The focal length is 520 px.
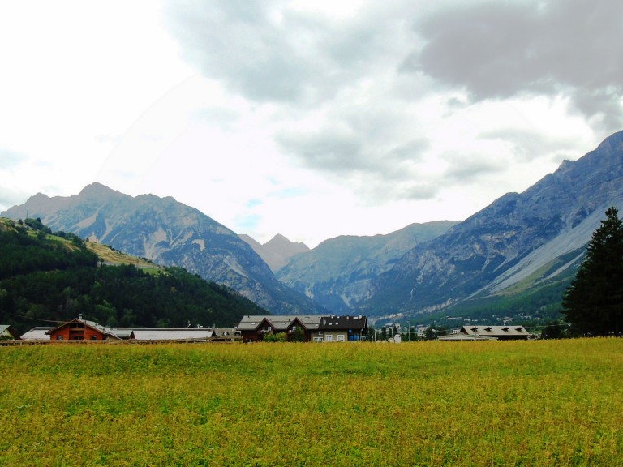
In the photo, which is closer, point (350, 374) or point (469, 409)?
point (469, 409)

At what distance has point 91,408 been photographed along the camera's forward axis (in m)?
23.0

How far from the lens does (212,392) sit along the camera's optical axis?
25.3 metres

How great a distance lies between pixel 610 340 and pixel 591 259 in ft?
86.4

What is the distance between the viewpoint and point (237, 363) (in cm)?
3585

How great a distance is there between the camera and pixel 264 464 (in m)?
15.1

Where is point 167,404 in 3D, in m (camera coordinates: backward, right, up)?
(-23.21, -6.30, -7.52)

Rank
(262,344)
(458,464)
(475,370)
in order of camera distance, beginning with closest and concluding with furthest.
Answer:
(458,464) → (475,370) → (262,344)

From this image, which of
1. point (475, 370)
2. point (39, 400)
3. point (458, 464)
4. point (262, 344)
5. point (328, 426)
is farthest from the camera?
point (262, 344)

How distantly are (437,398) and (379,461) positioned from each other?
8.78 metres

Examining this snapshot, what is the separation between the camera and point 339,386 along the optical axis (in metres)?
26.6

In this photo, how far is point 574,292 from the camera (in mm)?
75068

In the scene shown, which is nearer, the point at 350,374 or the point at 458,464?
the point at 458,464

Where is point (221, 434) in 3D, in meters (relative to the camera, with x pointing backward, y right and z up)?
(-17.97, -3.08, -6.91)

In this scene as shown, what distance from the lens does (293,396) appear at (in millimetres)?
24497

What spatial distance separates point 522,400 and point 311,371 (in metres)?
14.1

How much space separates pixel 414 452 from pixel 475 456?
1799 millimetres

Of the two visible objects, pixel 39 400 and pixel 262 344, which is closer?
pixel 39 400

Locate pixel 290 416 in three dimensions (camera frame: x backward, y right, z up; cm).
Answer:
(-2051, -83, -721)

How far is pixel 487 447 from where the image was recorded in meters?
15.8

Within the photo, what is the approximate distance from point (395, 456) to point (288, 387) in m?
11.9

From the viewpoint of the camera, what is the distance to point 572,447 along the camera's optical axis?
1547 cm

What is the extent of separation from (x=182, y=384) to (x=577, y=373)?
73.6 ft
